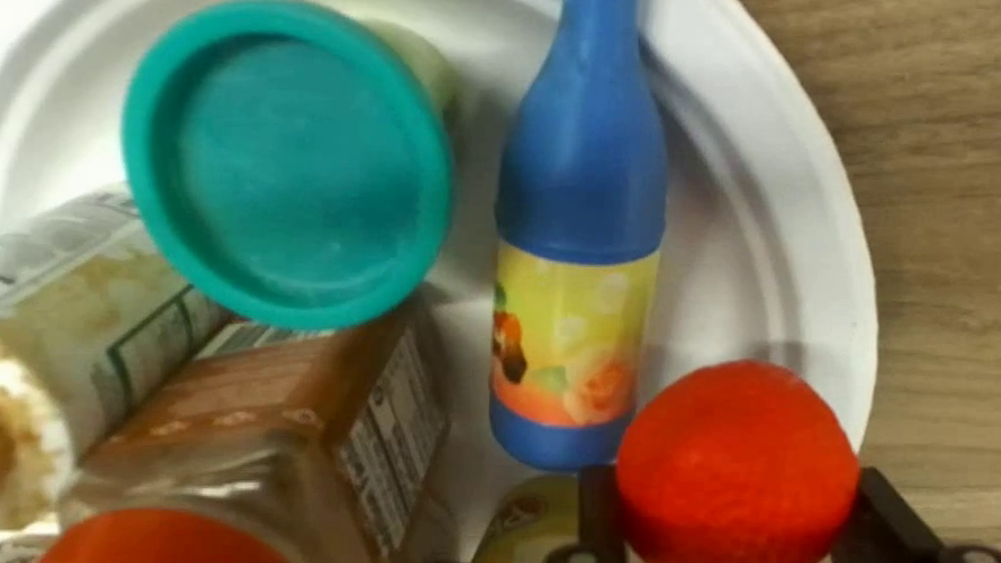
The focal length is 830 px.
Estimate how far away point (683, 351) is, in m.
0.200
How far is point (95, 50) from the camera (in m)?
0.168
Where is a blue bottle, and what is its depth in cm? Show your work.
Position in the image: (583, 178)
Edges: (497, 226), (663, 235)
Apparent size = √((663 - 497)² + (235 - 226)²) = 166 px
True size ≈ 3.1 cm
Distance from the camera = focal length · true size / apparent size = 830 · 3.1 / 166 = 15.5 cm
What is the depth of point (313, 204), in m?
0.137
